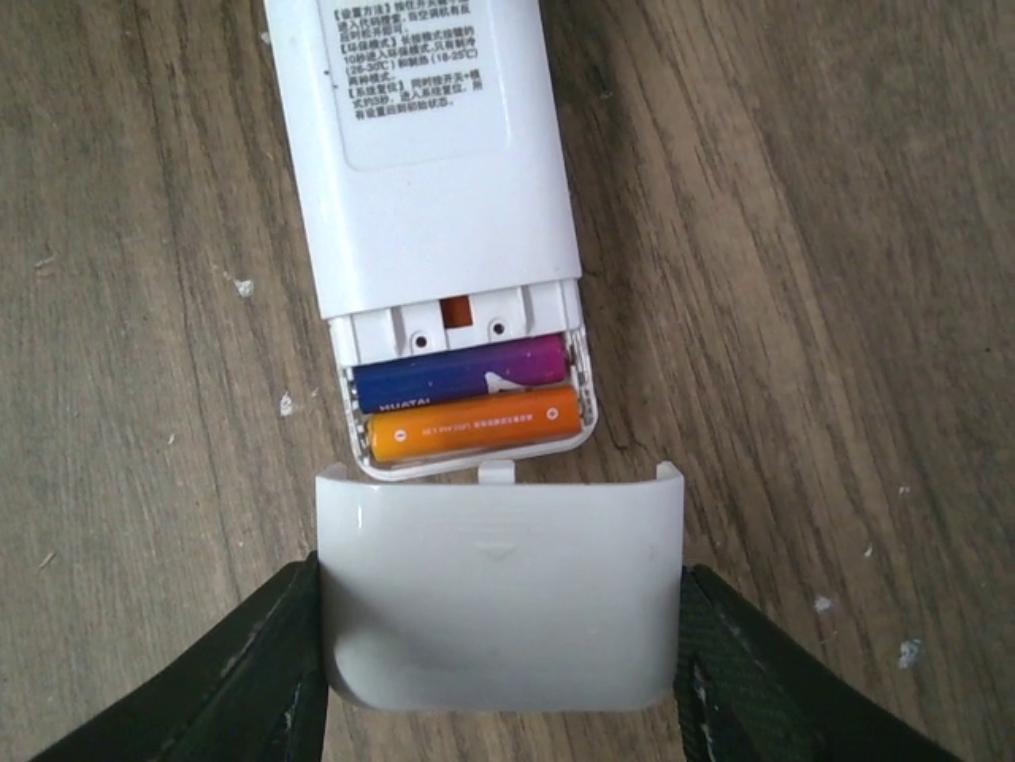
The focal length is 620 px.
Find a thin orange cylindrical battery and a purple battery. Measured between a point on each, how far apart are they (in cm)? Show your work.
Thin orange cylindrical battery: pixel (544, 413), depth: about 12.2 cm
Purple battery: pixel (527, 364), depth: about 12.3 cm
Difference across the image: about 1.0 cm
Depth difference = 12.3 - 12.2 = 0.1 cm
Distance = sqrt(difference across the image^2 + depth difference^2) = sqrt(1.0^2 + 0.1^2) = 1.0 cm
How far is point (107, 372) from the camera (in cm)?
15.7
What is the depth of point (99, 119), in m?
0.163
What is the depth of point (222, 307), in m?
0.159
